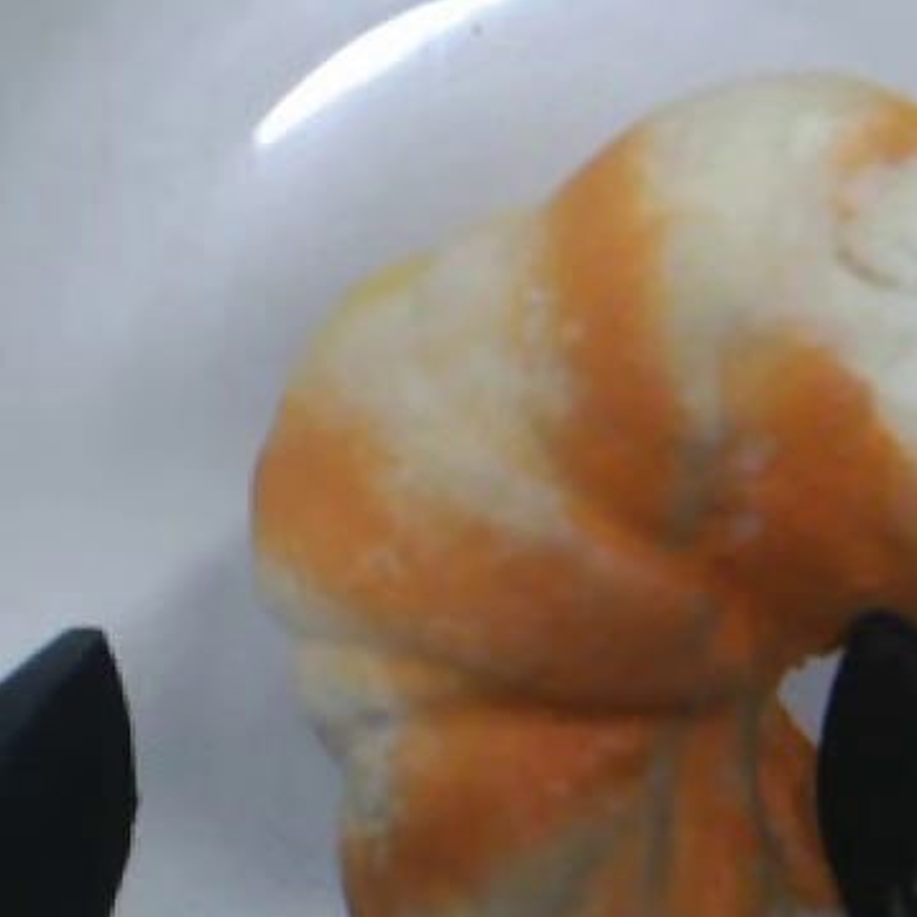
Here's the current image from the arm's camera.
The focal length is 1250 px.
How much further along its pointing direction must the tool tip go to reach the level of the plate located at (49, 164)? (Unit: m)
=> Around 0.068 m.
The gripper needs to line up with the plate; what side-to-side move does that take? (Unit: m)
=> Left by 0.055 m.
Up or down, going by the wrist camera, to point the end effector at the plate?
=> Up.
